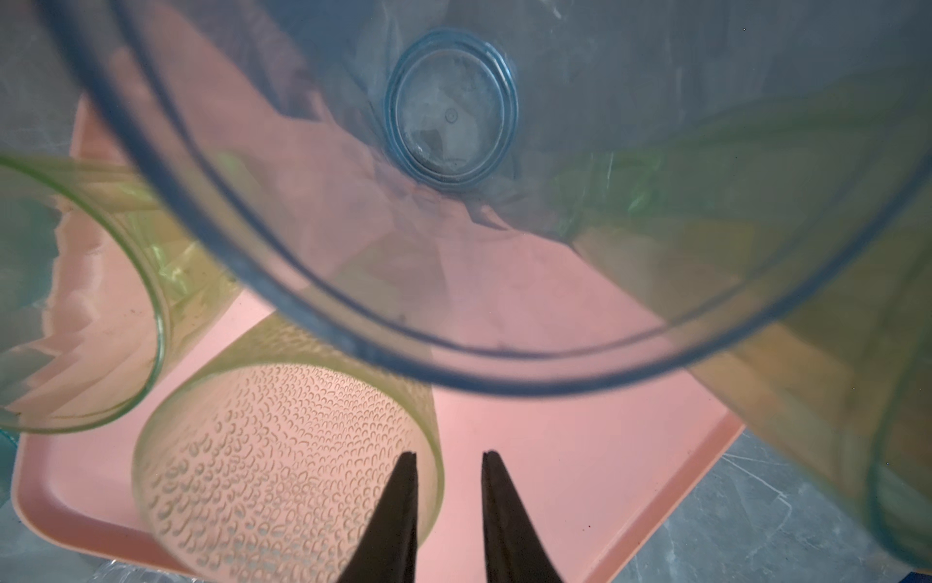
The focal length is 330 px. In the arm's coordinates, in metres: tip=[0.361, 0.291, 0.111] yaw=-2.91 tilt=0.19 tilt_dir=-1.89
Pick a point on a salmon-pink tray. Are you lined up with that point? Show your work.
Salmon-pink tray: pixel (607, 456)
Where the gripper would land: (442, 327)
Gap right in the image ≈ 0.114 m
Gap up in the image ≈ -0.096 m
Image right, in the arm's axes = (cos(yaw), sin(yaw)) = (cos(-2.91), sin(-2.91)) = (-0.973, -0.230)
Image up, in the arm's axes = (-sin(yaw), cos(yaw)) = (0.230, -0.973)
Move = gap right × image right + gap up × image up = 0.114 × (-0.973, -0.230) + (-0.096) × (0.230, -0.973) = (-0.133, 0.067) m
Goal = tip + move = (0.361, 0.291) + (-0.133, 0.067) = (0.228, 0.358) m
Length of the move = √((-0.133)² + 0.067²) = 0.149 m
Lined up (within 0.02 m)? 0.149 ≥ 0.02, so no
